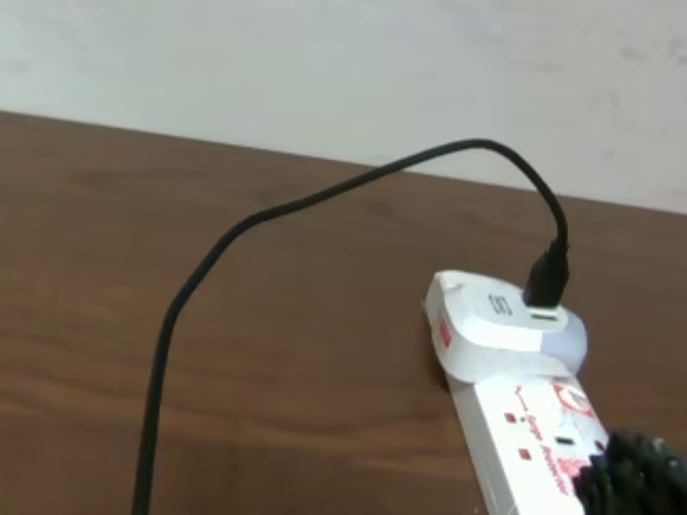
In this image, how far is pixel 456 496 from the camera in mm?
317

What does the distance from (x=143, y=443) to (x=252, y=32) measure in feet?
1.207

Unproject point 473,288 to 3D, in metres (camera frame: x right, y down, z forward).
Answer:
(0.063, 0.015, 0.360)

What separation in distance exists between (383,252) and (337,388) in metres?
0.148

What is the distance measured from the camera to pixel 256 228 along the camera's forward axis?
47.9 cm

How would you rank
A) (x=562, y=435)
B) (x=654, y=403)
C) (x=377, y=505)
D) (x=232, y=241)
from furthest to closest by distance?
(x=232, y=241), (x=654, y=403), (x=562, y=435), (x=377, y=505)

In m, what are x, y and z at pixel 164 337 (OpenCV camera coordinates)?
(-0.096, 0.043, 0.360)

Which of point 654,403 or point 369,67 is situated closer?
point 654,403

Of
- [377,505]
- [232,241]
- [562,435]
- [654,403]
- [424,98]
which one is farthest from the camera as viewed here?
[424,98]

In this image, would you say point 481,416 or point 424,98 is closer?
point 481,416

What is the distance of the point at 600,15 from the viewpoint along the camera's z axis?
22.57 inches

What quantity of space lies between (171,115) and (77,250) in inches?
8.12

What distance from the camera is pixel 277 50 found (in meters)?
0.562

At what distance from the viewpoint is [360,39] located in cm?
56.4

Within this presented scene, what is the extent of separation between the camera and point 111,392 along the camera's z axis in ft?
1.051

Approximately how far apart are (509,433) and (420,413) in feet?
0.152

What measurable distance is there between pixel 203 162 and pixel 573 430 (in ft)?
1.128

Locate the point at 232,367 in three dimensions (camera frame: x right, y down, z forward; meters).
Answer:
(-0.058, 0.057, 0.355)

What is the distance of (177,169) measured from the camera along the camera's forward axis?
535 mm

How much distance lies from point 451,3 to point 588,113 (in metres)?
0.152

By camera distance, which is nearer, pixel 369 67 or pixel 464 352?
pixel 464 352

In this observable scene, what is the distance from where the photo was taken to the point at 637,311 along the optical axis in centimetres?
49.0

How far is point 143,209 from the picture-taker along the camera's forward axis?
469 mm
